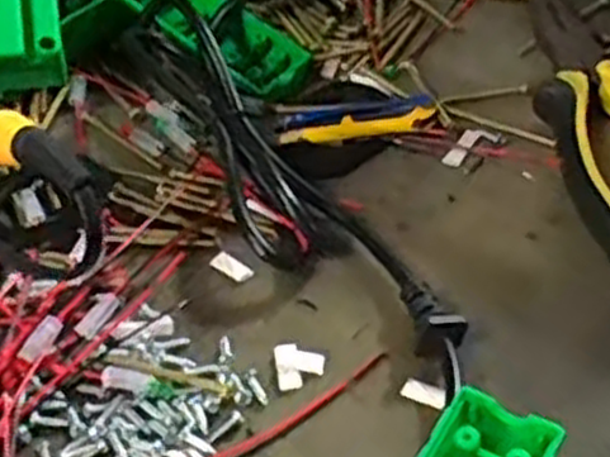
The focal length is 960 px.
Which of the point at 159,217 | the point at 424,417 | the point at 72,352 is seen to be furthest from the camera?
the point at 159,217

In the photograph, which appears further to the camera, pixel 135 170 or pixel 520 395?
pixel 135 170

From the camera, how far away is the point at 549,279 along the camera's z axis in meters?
0.354

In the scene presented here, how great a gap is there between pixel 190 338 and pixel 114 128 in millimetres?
133

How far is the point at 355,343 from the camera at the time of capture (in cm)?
34.5

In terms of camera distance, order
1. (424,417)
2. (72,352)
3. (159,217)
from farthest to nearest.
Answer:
(159,217) → (72,352) → (424,417)

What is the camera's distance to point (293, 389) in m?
0.335

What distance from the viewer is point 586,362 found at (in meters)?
0.329

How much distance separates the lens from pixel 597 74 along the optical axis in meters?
0.404

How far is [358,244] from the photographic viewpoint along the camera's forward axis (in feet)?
1.232

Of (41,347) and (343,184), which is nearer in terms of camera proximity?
(41,347)

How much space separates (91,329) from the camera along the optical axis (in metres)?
0.360

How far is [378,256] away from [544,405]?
3.37 inches

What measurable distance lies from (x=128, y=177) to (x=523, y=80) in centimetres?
18.0

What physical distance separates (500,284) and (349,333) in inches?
2.36

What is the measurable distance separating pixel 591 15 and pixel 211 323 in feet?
0.798

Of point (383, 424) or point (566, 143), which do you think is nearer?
point (383, 424)

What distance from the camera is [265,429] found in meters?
0.326

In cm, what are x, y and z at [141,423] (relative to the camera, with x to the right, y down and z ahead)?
(-5.6, 6.7, 33.1)

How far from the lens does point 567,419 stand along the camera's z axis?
31.0 centimetres

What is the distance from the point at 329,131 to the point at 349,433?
0.466ft

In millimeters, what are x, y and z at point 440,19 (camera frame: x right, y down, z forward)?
(66, -101, 463)

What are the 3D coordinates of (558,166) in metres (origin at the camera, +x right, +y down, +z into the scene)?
(0.102, -0.025, 0.383)
